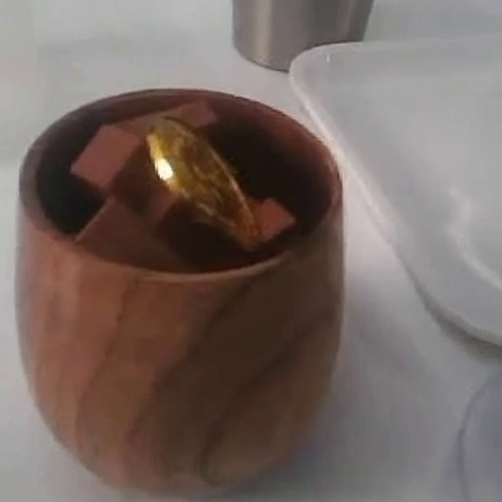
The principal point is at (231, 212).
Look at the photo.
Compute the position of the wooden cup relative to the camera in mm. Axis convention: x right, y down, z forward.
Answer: (-9, 32, 150)
